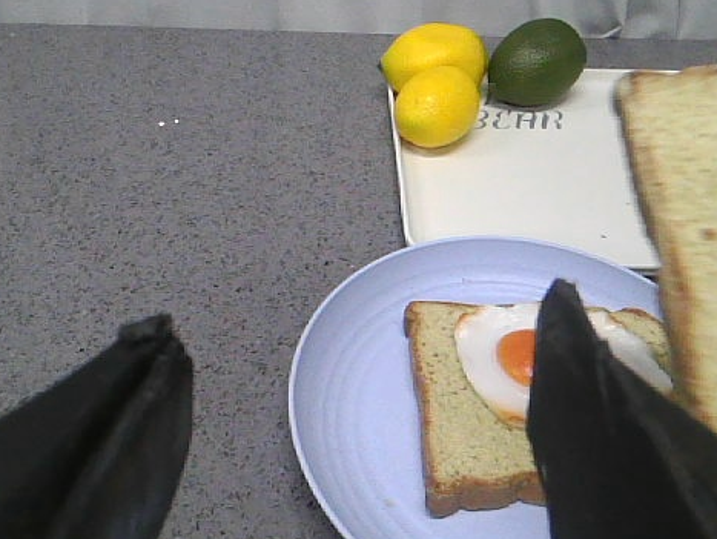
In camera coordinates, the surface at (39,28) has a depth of 27.8 in.
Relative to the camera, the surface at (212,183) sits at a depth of 20.7 in.
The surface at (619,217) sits 20.0 in from the camera.
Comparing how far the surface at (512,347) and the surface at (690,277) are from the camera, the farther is the surface at (512,347).
